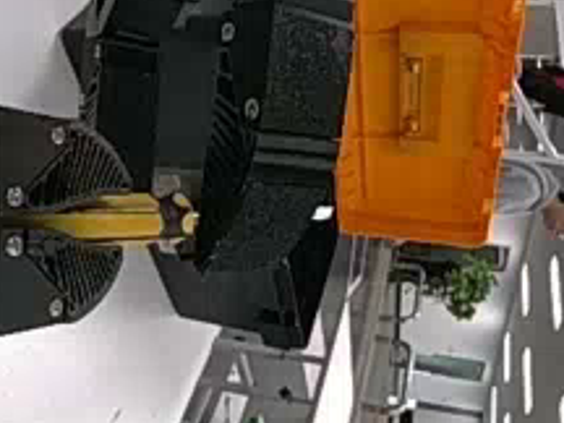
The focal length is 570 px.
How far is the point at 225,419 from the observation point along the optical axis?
299.3cm

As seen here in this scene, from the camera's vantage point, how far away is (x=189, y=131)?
1.374 feet

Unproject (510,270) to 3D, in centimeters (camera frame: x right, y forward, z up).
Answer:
(372.5, 907.3, -96.1)

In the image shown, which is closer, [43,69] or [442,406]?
[43,69]

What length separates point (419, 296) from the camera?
9318 mm

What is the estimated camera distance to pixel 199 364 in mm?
689

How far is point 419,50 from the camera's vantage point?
546mm

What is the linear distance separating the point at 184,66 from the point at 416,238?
396mm

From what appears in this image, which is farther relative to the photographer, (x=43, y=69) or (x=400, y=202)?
(x=400, y=202)

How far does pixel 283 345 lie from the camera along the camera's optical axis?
579 mm

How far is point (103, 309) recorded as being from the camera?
493mm

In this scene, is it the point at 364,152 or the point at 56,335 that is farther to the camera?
the point at 364,152

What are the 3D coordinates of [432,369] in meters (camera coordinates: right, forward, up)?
(2.560, 9.517, -2.693)

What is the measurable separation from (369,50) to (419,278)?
9107 mm

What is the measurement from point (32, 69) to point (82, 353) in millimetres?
228

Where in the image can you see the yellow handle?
(105, 220)

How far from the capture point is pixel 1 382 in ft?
1.266

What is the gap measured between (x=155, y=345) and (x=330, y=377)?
3.781 ft
